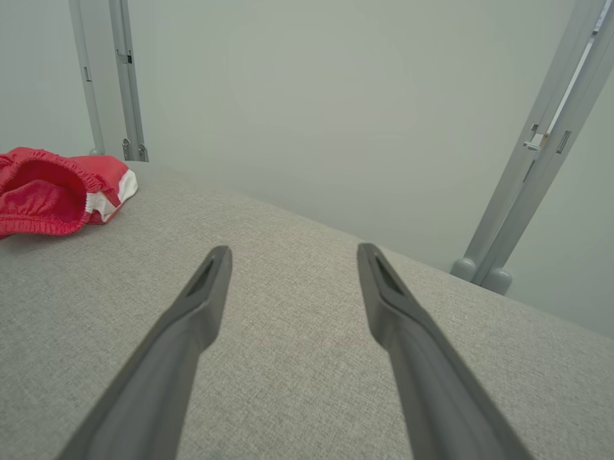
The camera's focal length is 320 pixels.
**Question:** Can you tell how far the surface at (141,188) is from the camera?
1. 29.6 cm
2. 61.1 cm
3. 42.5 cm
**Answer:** 3

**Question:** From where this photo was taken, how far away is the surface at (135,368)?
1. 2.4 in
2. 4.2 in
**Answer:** 1

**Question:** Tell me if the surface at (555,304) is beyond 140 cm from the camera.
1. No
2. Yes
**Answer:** 1

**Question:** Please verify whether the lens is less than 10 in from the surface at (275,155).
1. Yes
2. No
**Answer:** 2

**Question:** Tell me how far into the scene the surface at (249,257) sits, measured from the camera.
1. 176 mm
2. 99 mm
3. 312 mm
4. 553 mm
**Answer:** 3

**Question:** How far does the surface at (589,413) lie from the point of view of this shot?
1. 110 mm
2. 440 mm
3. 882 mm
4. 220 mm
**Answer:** 4

